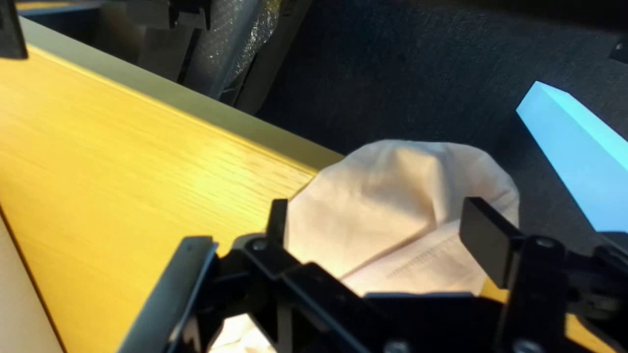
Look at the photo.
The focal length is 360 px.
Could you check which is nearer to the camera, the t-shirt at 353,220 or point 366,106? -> The t-shirt at 353,220, it seems.
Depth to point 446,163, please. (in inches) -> The depth is 6.9 inches.
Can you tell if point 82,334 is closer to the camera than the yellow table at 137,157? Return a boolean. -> False
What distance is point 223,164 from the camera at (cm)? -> I'd say 19.8 centimeters.
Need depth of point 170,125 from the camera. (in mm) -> About 195 millimeters.
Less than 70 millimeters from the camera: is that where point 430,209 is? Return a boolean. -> False
